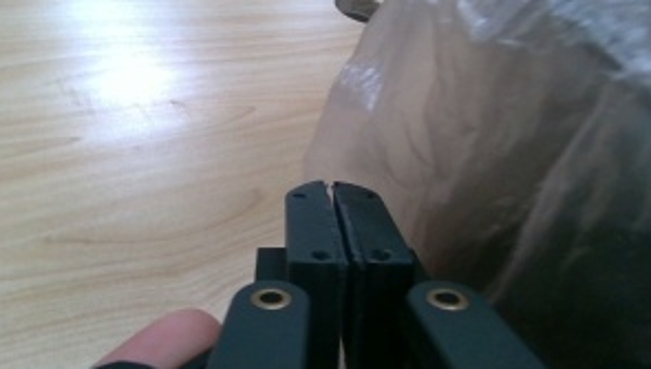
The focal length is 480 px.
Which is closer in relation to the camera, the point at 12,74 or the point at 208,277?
the point at 208,277

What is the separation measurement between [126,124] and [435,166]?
182 millimetres

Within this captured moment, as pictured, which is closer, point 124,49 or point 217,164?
point 217,164

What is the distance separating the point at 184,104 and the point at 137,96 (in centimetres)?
2.6

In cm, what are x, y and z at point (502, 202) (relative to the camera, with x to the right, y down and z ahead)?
(3.5, 0.4, 10.0)

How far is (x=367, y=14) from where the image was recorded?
40.6 centimetres

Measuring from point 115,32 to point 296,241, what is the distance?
0.892 feet

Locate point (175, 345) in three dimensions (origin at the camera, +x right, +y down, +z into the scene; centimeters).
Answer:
(-2.3, 2.5, 7.2)

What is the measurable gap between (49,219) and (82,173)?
29 millimetres

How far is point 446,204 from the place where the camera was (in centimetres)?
11.8

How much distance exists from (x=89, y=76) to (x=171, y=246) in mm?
126

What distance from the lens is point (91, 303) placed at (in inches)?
6.93

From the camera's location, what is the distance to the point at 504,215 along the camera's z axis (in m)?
0.100

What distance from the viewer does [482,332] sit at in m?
0.066

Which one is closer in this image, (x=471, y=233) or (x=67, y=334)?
(x=471, y=233)

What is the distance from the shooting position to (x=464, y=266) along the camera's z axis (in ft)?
0.379

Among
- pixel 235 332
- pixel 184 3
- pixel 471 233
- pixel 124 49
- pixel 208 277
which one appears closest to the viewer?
pixel 235 332

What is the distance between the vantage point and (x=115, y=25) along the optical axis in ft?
0.996

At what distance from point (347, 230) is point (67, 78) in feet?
0.762

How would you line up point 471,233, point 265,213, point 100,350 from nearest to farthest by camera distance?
1. point 471,233
2. point 100,350
3. point 265,213

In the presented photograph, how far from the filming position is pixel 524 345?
6.3 centimetres

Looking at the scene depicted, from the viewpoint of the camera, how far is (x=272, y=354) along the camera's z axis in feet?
0.195

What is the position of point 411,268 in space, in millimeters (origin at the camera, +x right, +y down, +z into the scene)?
(14, 14, 80)
